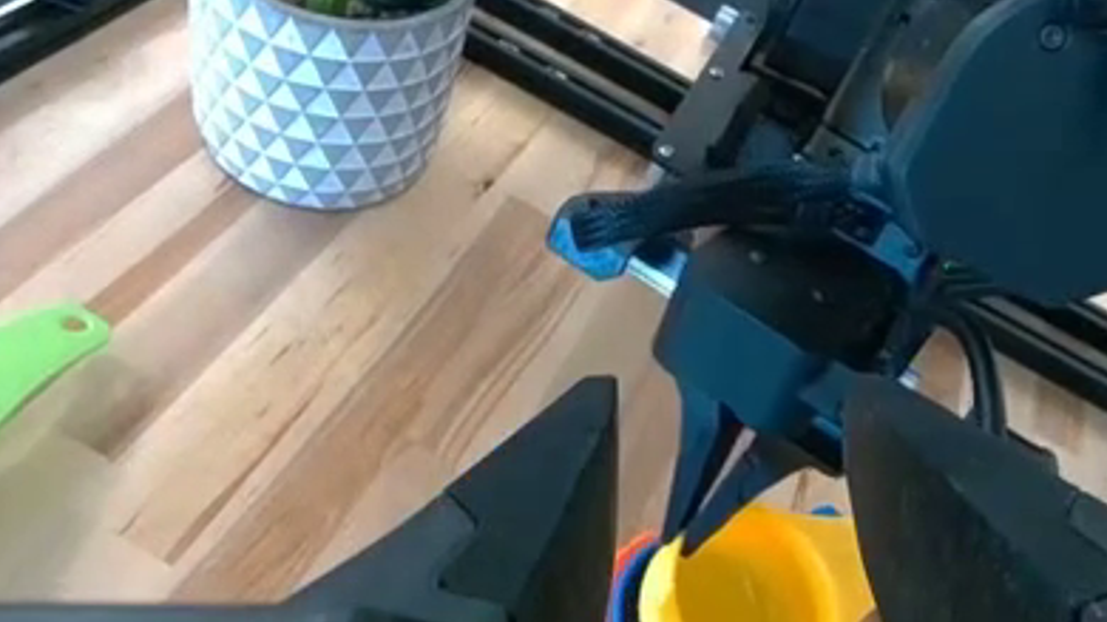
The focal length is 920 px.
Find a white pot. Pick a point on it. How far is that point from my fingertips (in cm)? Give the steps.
Where the fingertips would meet: at (744, 422), depth ≈ 11.0 cm
White pot: at (322, 92), depth ≈ 42.4 cm
Ahead = object depth − fingertip depth = 42.4 − 11.0 = 31.4 cm
Right of the fingertips ≈ -16.5 cm
Down from the fingertips ≈ -9.7 cm
Distance = √(ahead² + right² + down²) = √(31.4² + (-16.5)² + (-9.7)²) = 36.8 cm
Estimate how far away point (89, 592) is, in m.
0.34
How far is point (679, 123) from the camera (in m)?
0.60
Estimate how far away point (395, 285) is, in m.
0.48
